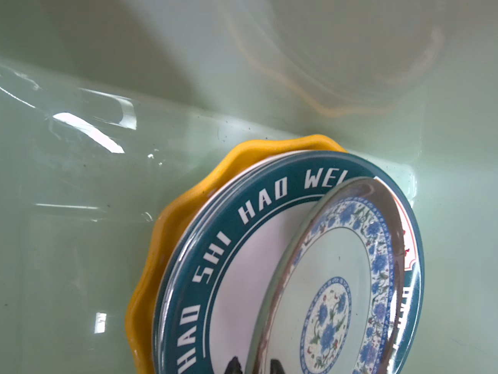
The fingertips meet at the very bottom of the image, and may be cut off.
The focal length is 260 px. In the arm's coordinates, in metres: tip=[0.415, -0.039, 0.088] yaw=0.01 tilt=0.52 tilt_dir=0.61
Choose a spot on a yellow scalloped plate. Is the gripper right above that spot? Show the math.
Yellow scalloped plate: pixel (147, 278)
Going straight down, the gripper lands at: (218, 320)
Offset right in the picture ≈ -0.030 m
Offset up in the picture ≈ 0.022 m
Picture right, in the arm's axes = (cos(yaw), sin(yaw)) = (cos(0.01), sin(0.01)) = (1.000, 0.010)
Picture up, in the arm's axes = (-sin(yaw), cos(yaw)) = (-0.010, 1.000)
Move = offset right × picture right + offset up × picture up = -0.030 × (1.000, 0.010) + 0.022 × (-0.010, 1.000) = (-0.030, 0.022) m
Target = tip + move = (0.415, -0.039) + (-0.030, 0.022) = (0.385, -0.017) m
Length of the move = √((-0.030)² + 0.022²) = 0.037 m
Lined up (within 0.02 m)? 0.037 ≥ 0.02, so no
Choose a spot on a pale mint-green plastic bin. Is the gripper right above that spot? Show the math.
Pale mint-green plastic bin: pixel (12, 239)
Going straight down, the gripper lands at: (218, 320)
Offset right in the picture ≈ -0.085 m
Offset up in the picture ≈ 0.040 m
Picture right, in the arm's axes = (cos(yaw), sin(yaw)) = (cos(0.01), sin(0.01)) = (1.000, 0.010)
Picture up, in the arm's axes = (-sin(yaw), cos(yaw)) = (-0.010, 1.000)
Move = offset right × picture right + offset up × picture up = -0.085 × (1.000, 0.010) + 0.040 × (-0.010, 1.000) = (-0.085, 0.039) m
Target = tip + move = (0.415, -0.039) + (-0.085, 0.039) = (0.330, 0.000) m
Length of the move = √((-0.085)² + 0.039²) = 0.094 m
Lined up (within 0.02 m)? 0.094 ≥ 0.02, so no
